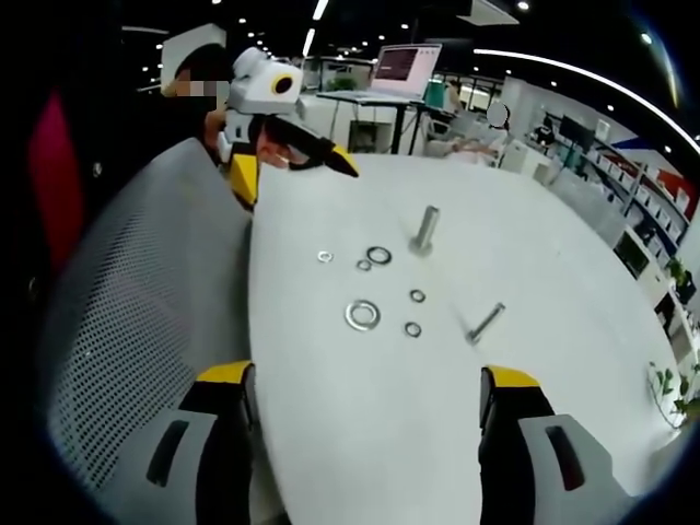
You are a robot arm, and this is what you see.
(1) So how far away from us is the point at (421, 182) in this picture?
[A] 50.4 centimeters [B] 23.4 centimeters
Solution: A
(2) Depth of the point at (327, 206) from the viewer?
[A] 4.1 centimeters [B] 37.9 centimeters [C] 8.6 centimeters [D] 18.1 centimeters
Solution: B
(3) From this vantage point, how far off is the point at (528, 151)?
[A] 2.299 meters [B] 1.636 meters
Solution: A
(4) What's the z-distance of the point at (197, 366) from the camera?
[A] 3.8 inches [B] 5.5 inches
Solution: B
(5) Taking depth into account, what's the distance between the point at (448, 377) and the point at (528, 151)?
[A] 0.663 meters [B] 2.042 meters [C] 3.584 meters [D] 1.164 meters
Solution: C
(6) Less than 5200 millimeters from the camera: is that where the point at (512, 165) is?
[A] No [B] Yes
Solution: B
